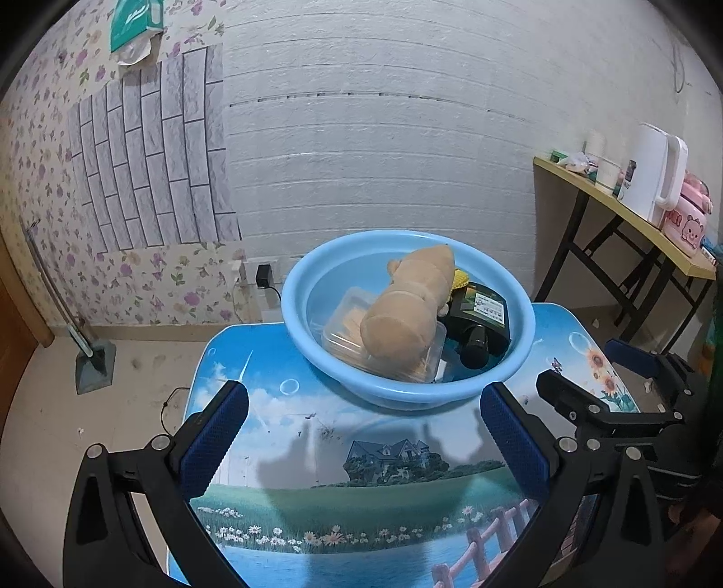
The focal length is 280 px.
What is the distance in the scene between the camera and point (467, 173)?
698 mm

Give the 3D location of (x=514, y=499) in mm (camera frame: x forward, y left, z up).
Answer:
(182, -140, -183)

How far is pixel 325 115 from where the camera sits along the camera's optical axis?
0.568m

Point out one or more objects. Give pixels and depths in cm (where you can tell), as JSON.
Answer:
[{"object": "blue basin", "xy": [406, 393], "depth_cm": 17.6}, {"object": "clear plastic box", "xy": [343, 326]}, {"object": "tan plush toy", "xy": [411, 311], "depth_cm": 15.7}, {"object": "table", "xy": [406, 506], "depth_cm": 18.9}]

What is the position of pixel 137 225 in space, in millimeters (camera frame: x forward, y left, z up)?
(666, 747, 253)

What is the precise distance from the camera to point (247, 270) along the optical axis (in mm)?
831

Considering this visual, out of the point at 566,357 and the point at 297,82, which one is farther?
the point at 297,82

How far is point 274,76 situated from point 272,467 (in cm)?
75.8

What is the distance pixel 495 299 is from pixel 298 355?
234 millimetres

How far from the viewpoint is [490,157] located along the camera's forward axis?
66.4 centimetres

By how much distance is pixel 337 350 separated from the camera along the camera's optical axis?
8.32 inches

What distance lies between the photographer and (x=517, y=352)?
0.204 metres

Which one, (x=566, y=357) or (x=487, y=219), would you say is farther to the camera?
(x=487, y=219)

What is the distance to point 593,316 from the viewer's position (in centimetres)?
117.3

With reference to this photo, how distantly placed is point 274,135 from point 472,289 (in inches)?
24.23

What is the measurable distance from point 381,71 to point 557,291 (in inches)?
44.65

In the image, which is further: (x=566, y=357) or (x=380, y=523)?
(x=566, y=357)

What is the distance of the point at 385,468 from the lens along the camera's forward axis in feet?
0.716
